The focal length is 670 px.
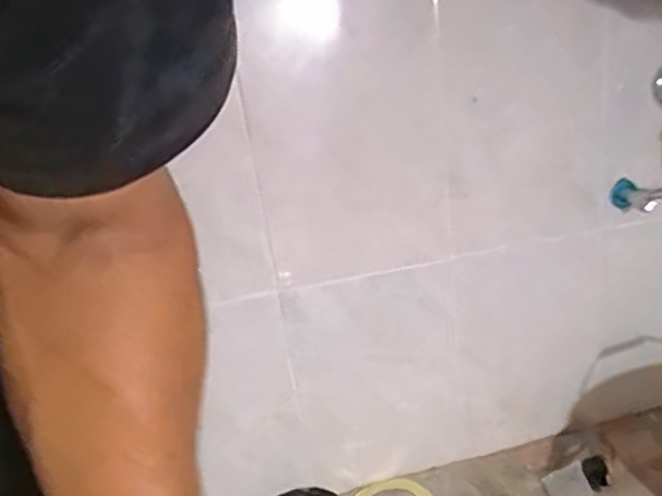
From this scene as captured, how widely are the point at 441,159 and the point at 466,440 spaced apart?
461mm

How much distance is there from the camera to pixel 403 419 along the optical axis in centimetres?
102.4

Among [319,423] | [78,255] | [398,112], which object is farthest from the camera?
[319,423]

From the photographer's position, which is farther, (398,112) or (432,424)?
(432,424)

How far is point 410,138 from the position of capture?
0.883 m

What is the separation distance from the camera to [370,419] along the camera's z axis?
1021mm

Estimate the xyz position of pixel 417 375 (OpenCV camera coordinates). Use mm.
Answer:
(133, 197, 1002)

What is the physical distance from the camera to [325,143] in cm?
87.3

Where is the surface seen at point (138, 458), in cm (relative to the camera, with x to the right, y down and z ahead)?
(-8.9, 10.1, 32.7)

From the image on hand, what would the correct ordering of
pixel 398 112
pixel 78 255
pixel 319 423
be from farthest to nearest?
pixel 319 423
pixel 398 112
pixel 78 255

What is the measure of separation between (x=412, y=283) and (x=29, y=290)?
662mm

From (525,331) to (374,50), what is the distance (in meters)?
0.459

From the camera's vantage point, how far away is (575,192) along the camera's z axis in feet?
3.229

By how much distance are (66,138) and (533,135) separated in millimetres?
779

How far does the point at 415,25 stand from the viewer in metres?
0.893

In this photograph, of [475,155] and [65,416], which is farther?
[475,155]

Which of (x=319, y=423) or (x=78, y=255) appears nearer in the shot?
(x=78, y=255)

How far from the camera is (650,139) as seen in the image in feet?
3.231

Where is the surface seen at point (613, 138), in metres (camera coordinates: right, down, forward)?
(0.426, -0.167, 0.980)

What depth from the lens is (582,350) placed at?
1.030m

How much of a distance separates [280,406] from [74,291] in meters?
0.699

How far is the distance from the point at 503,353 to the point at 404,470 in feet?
0.826

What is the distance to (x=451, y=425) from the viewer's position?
1.035m
